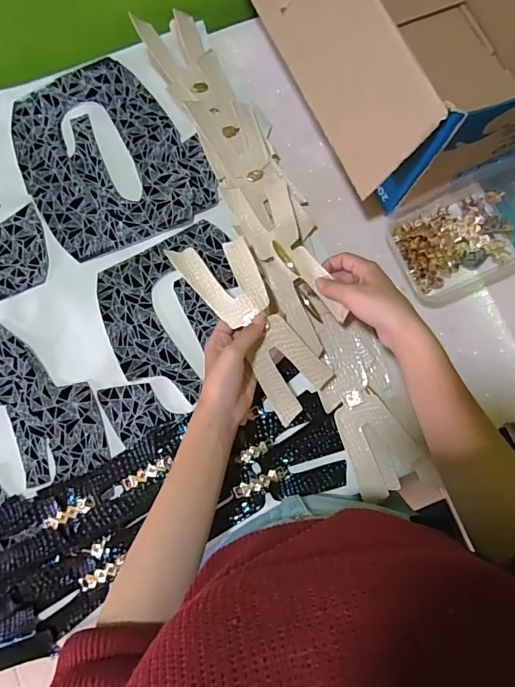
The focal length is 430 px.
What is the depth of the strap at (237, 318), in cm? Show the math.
Opposite edges: (187, 247), (300, 412)
True span ≈ 21.5 cm
Span in pixels = √((300 − 187)² + (412 − 247)²) = 200 px
Distance = focal length × true span / span in pixels = 430 × 21.5 / 200 = 46.2 cm
